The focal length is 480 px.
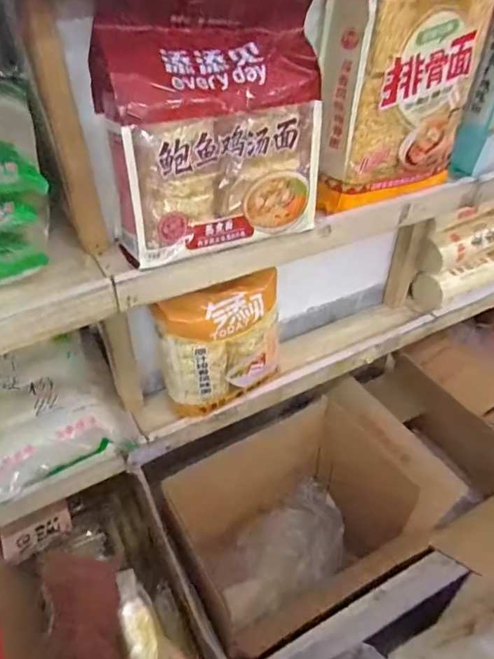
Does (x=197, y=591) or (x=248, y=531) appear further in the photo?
(x=248, y=531)

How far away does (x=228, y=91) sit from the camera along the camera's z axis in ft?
1.473

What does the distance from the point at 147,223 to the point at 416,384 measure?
671 millimetres

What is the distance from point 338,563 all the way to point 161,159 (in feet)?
2.234

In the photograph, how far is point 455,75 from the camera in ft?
1.896

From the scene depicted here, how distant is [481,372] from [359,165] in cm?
59.4

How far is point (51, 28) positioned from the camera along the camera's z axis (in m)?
0.409

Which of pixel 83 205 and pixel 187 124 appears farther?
pixel 83 205

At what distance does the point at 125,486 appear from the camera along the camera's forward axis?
83.1 centimetres

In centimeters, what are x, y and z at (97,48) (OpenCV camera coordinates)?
(-13.8, -26.0, 44.0)

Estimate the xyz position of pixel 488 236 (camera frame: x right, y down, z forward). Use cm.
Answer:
(42.5, -16.2, 88.2)

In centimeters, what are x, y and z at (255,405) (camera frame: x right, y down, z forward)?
(1.1, 11.7, 73.0)

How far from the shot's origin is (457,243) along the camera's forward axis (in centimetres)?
86.0

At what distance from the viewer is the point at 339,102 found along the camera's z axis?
567 mm

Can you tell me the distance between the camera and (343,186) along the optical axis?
1.991 ft

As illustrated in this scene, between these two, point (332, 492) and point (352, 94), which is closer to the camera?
point (352, 94)

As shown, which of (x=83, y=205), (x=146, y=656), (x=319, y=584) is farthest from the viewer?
(x=319, y=584)

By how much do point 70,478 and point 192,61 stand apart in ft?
1.680

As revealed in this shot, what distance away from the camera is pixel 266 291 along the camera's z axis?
2.097 ft

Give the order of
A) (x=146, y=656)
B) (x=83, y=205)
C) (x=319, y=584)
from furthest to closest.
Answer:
(x=319, y=584) > (x=83, y=205) > (x=146, y=656)

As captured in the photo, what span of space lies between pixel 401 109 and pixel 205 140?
0.831ft

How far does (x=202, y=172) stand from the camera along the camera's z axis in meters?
0.478

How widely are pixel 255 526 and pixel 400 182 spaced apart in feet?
1.967
